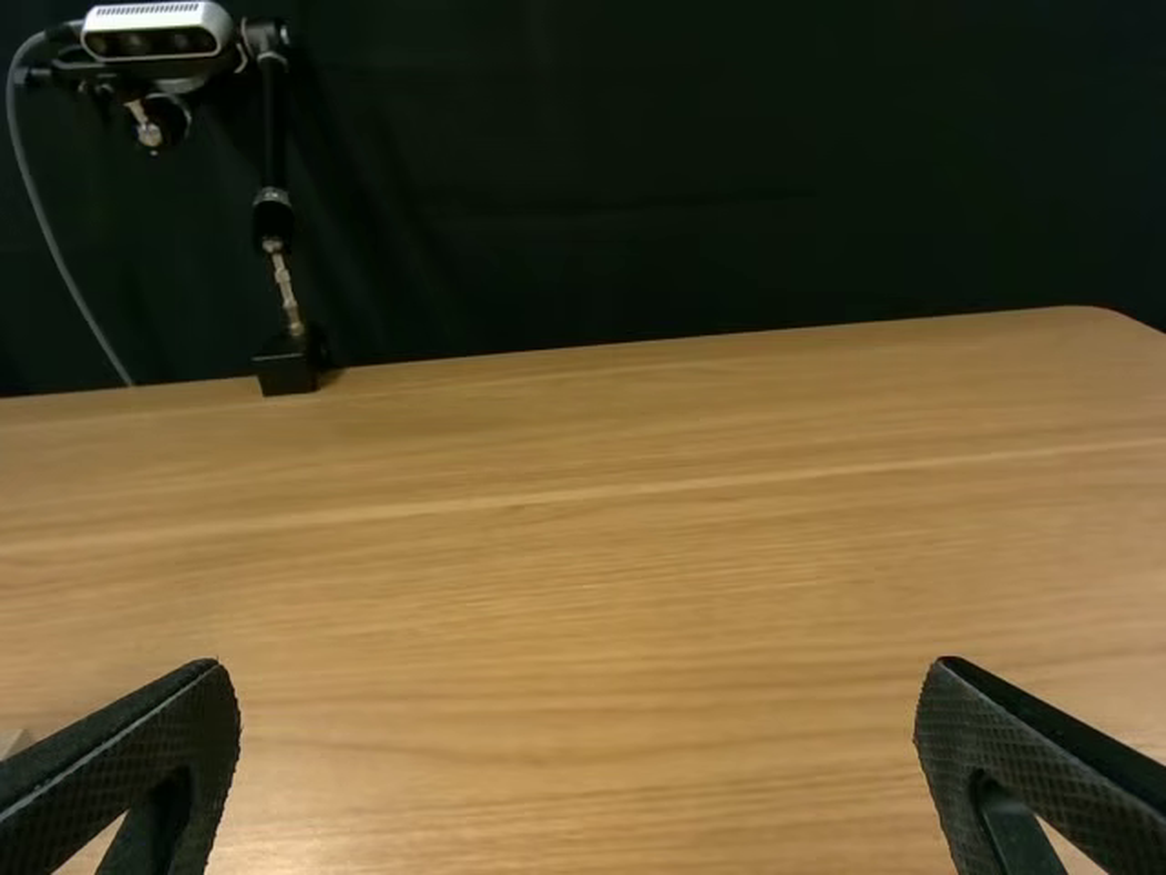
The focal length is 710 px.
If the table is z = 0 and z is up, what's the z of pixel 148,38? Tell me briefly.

Pixel 148,38 is 26.1cm above the table.

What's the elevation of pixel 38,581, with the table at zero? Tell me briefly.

Measured up from the table, pixel 38,581 is at 0.0cm.

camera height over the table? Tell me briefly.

The lens's height over the table is 23.4cm.

